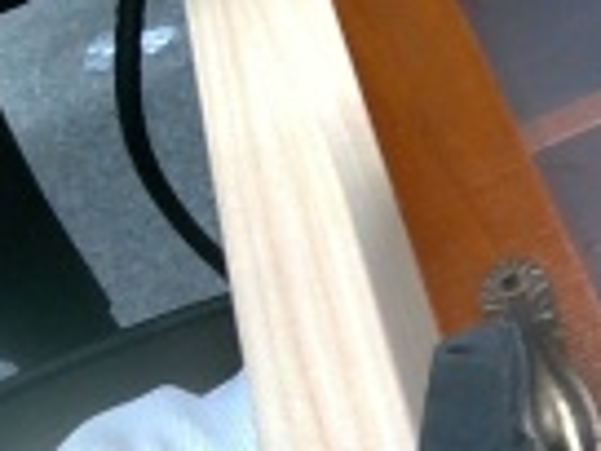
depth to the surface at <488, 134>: 16.7 cm
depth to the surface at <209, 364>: 42.1 cm
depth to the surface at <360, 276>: 23.2 cm
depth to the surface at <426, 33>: 19.1 cm
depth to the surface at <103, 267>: 133.8 cm
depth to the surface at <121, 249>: 134.6 cm
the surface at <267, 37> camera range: 31.0 cm
